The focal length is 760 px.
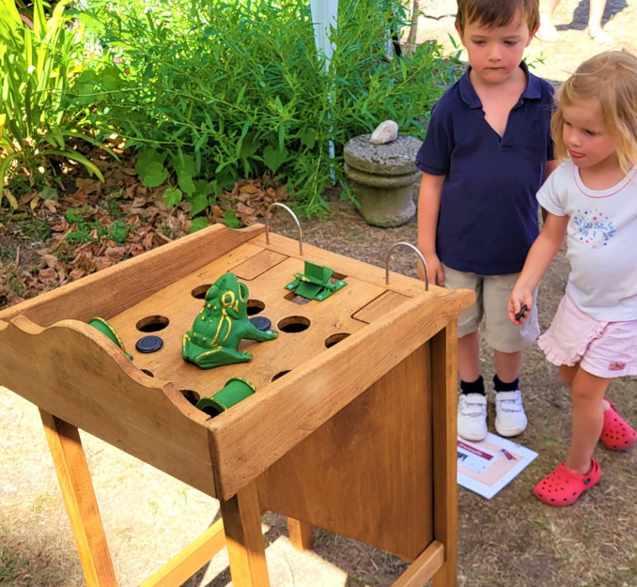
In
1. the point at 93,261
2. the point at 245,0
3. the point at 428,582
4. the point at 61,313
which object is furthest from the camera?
the point at 245,0

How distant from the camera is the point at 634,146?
169cm

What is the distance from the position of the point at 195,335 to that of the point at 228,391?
177 millimetres

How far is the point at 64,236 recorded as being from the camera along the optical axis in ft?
12.5

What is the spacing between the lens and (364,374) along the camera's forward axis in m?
1.38

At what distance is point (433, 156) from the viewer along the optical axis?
6.99ft

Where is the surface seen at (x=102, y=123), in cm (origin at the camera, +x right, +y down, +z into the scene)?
(-112, -88, 399)

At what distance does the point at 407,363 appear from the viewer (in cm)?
156

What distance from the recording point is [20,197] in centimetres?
406

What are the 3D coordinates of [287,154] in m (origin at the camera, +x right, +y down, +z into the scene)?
(-0.16, -0.73, 4.00)

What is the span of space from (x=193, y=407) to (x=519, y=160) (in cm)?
127

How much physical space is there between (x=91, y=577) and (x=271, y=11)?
2972mm

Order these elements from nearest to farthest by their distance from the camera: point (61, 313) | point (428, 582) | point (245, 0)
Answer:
point (61, 313) < point (428, 582) < point (245, 0)

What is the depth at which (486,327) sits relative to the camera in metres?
2.34

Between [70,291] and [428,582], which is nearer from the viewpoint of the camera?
[70,291]

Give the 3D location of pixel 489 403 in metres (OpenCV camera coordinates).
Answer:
(0.62, 0.40, 2.74)

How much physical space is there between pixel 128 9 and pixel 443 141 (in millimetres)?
2559

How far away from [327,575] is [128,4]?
10.5 feet

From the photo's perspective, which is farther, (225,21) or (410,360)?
(225,21)

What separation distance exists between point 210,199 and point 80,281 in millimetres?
2479

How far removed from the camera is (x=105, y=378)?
1.26m

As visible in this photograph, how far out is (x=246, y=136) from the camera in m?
4.06

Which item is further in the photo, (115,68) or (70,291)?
(115,68)
